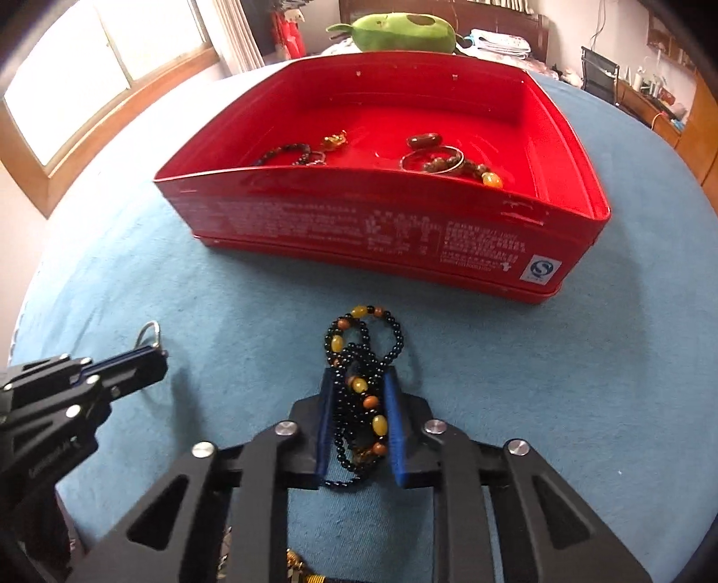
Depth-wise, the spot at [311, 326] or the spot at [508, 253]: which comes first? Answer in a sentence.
The spot at [311, 326] and the spot at [508, 253] differ in depth, and the closer of them is the spot at [508, 253].

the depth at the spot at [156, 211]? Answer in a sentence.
The distance between the lens and the spot at [156, 211] is 22.2 centimetres.

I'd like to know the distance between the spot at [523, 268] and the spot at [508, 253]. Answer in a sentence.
Measured in 3D, the distance from the spot at [523, 268] to the spot at [508, 253] is 1.3 centimetres.

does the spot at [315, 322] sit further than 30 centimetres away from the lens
nope

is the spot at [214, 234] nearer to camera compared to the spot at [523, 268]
nope

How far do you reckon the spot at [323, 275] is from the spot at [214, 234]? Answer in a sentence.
The Euclidean distance from the spot at [323, 275] to the spot at [214, 234] measures 8.3 centimetres.

